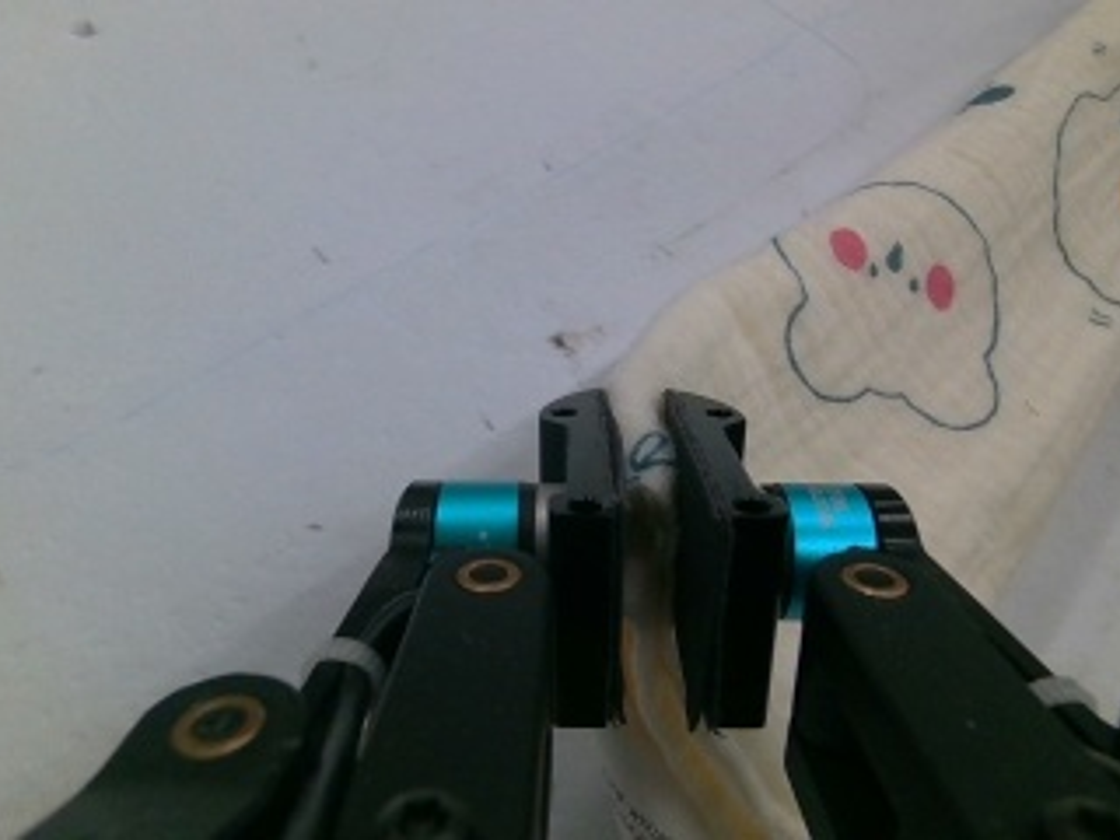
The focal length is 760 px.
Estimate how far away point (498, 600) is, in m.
0.066
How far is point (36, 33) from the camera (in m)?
0.196
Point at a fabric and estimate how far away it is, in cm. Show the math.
Location: (922, 337)
Opposite edges: (753, 259), (1052, 497)
Size in the image = √((1052 - 753)² + (497 - 259)²) = 382 px
Actual size ≈ 8.4 cm
Depth = focal length · actual size / size in the image = 760 · 8.4 / 382 = 16.7 cm
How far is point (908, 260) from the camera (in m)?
0.173
